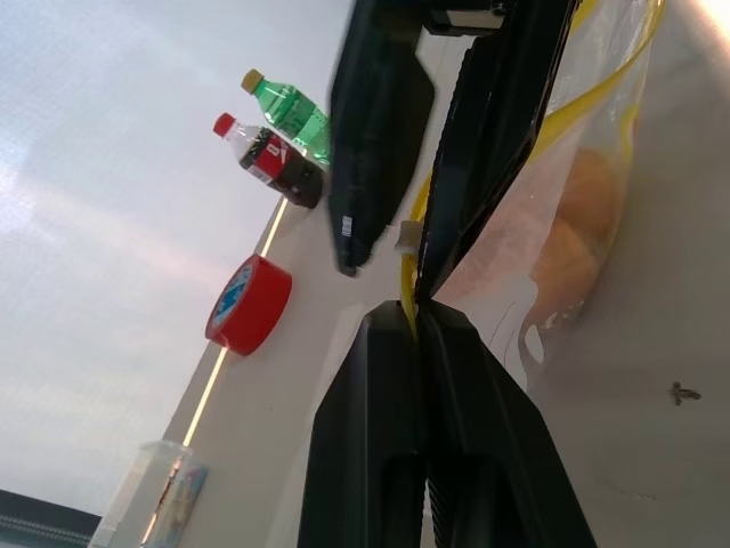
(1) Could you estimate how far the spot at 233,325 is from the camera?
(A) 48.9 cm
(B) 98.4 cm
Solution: A
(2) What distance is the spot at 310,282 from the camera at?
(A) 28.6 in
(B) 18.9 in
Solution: B
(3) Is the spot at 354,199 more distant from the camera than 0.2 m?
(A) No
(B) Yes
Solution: A
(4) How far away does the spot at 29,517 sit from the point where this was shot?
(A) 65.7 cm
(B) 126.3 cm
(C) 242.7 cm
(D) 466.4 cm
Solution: A
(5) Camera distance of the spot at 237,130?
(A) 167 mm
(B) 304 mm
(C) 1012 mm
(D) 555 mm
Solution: D
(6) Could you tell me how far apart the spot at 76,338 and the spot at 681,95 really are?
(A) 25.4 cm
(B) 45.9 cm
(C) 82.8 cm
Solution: C
